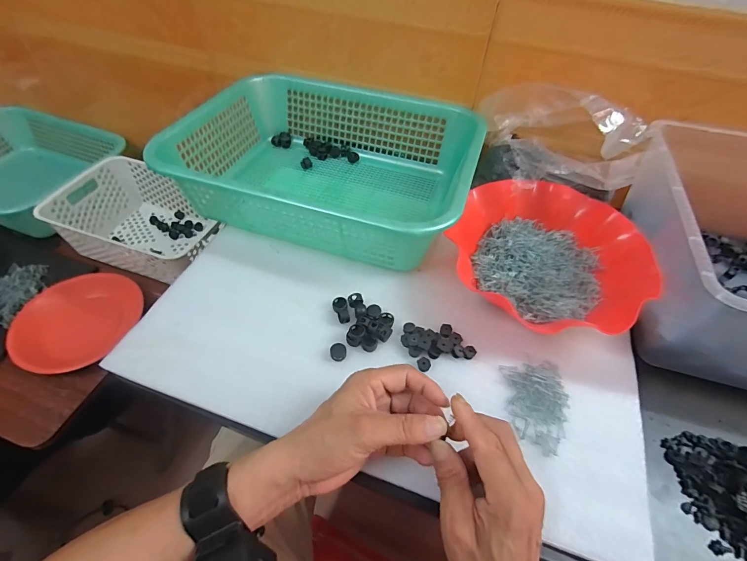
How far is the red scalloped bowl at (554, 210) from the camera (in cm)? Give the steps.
Edges: (456, 267), (660, 268)
Physical size ≈ 24.1 cm
Size in pixels = √((660 − 456)² + (268 − 267)²) = 204 px
Focal length ≈ 380 px
Depth = focal length × physical size / size in pixels = 380 × 24.1 / 204 = 44.9 cm
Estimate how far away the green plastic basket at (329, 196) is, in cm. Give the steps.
Edges: (152, 138), (461, 213)
Physical size ≈ 45.2 cm
Size in pixels = √((461 − 152)² + (213 − 138)²) = 318 px
Depth = focal length × physical size / size in pixels = 380 × 45.2 / 318 = 54.0 cm
